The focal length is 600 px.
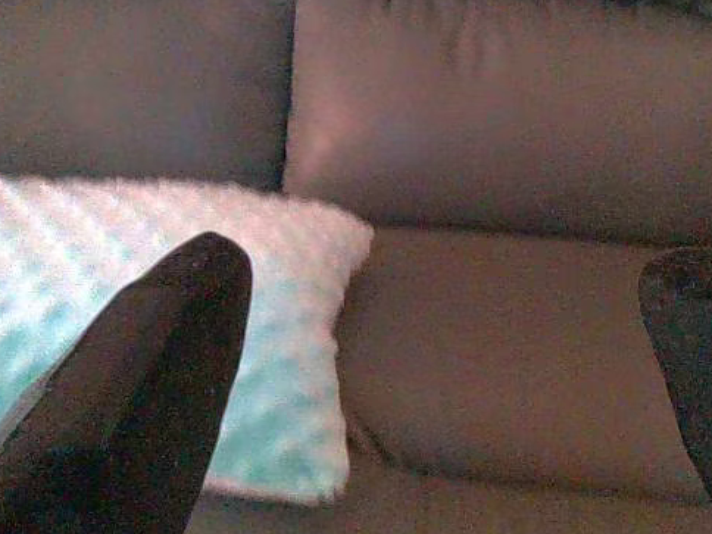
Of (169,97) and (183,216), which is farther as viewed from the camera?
(169,97)

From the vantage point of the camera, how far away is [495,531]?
30.1 centimetres

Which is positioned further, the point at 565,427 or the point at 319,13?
the point at 319,13

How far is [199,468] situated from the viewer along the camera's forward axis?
3.26 inches

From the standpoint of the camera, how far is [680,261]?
0.297ft

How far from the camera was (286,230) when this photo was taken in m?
0.37

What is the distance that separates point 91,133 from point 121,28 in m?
0.11

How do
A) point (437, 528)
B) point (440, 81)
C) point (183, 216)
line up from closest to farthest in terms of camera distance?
point (437, 528)
point (183, 216)
point (440, 81)

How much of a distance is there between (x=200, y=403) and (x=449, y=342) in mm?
367

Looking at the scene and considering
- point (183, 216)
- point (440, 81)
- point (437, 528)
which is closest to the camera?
point (437, 528)

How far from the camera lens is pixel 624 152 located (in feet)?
1.94

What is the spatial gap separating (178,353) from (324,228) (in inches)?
13.06

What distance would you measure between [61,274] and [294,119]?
379 mm

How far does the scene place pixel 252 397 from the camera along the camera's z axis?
0.28 meters

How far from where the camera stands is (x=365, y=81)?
60.8cm

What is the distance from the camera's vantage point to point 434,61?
1.965 ft

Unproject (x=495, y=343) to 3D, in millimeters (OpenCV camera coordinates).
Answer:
(103, 57, 437)

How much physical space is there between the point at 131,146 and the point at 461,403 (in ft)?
1.44

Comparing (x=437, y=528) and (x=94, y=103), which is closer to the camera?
(x=437, y=528)

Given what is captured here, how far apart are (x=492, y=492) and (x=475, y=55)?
436 mm

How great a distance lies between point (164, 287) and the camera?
0.08 m

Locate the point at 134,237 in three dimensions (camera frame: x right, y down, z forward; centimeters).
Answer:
(-11.9, -1.6, 32.7)

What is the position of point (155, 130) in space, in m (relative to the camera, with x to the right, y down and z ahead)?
(-0.207, -0.142, 0.623)
